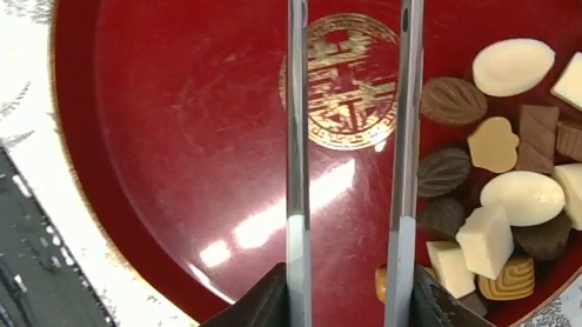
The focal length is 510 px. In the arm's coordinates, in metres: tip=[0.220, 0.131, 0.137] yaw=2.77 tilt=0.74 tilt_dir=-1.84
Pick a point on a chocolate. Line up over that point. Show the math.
Chocolate: pixel (453, 101)
Where the gripper would land: (375, 214)
Offset right in the image ≈ 0.040 m
Offset up in the image ≈ 0.058 m
Image right, in the arm's axes = (cos(yaw), sin(yaw)) = (cos(2.77), sin(2.77)) = (-0.932, 0.363)
Image up, in the arm's axes = (-sin(yaw), cos(yaw)) = (-0.363, -0.932)
Move = offset right * image right + offset up * image up = 0.040 * (-0.932, 0.363) + 0.058 * (-0.363, -0.932) = (-0.058, -0.040) m
Goal = tip + move = (0.220, 0.131) + (-0.058, -0.040) = (0.162, 0.091) m
Distance to move = sqrt((-0.058)^2 + (-0.040)^2) = 0.070 m
Lined up before the move (within 0.02 m)? 0.070 >= 0.02, so no
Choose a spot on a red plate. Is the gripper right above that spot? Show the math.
Red plate: pixel (169, 25)
Where the gripper would land: (375, 214)
Offset right in the image ≈ -0.111 m
Offset up in the image ≈ 0.103 m
Image right, in the arm's axes = (cos(yaw), sin(yaw)) = (cos(2.77), sin(2.77)) = (-0.932, 0.363)
Image up, in the arm's axes = (-sin(yaw), cos(yaw)) = (-0.363, -0.932)
Move = offset right * image right + offset up * image up = -0.111 * (-0.932, 0.363) + 0.103 * (-0.363, -0.932) = (0.066, -0.136) m
Goal = tip + move = (0.220, 0.131) + (0.066, -0.136) = (0.286, -0.005) m
Distance to move = sqrt(0.066^2 + (-0.136)^2) = 0.151 m
Lined up (within 0.02 m)? 0.151 >= 0.02, so no
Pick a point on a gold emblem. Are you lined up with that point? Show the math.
Gold emblem: pixel (353, 53)
Where the gripper would land: (375, 214)
Offset right in the image ≈ -0.012 m
Offset up in the image ≈ 0.085 m
Image right, in the arm's axes = (cos(yaw), sin(yaw)) = (cos(2.77), sin(2.77)) = (-0.932, 0.363)
Image up, in the arm's axes = (-sin(yaw), cos(yaw)) = (-0.363, -0.932)
Move = offset right * image right + offset up * image up = -0.012 * (-0.932, 0.363) + 0.085 * (-0.363, -0.932) = (-0.020, -0.084) m
Goal = tip + move = (0.220, 0.131) + (-0.020, -0.084) = (0.200, 0.047) m
Distance to move = sqrt((-0.020)^2 + (-0.084)^2) = 0.086 m
Lined up (within 0.02 m)? 0.086 >= 0.02, so no
